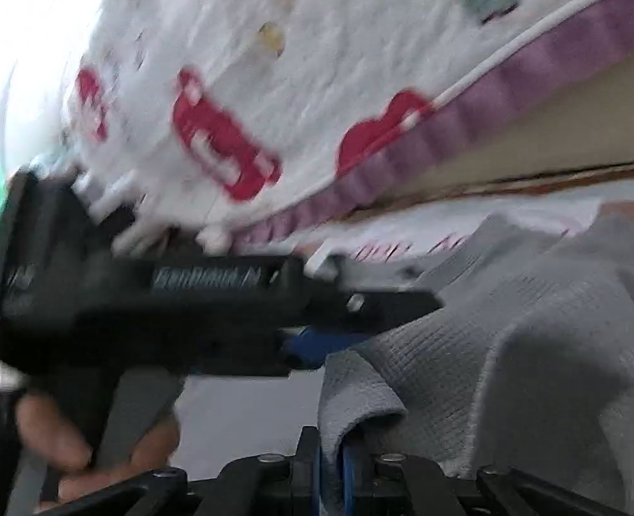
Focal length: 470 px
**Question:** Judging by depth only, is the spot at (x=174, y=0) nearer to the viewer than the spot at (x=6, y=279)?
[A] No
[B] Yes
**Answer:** [A] No

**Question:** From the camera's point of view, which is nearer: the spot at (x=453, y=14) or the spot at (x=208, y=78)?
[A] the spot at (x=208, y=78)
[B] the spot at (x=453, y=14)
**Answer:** [B] the spot at (x=453, y=14)

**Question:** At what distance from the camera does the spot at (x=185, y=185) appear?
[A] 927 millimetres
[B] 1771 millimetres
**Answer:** [A] 927 millimetres

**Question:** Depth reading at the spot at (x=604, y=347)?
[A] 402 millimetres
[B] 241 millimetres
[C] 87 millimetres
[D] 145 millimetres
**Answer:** [D] 145 millimetres

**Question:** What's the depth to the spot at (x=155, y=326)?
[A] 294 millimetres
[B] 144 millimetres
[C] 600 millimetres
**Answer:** [B] 144 millimetres

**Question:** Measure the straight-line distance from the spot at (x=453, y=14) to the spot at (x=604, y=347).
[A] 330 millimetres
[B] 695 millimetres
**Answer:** [A] 330 millimetres

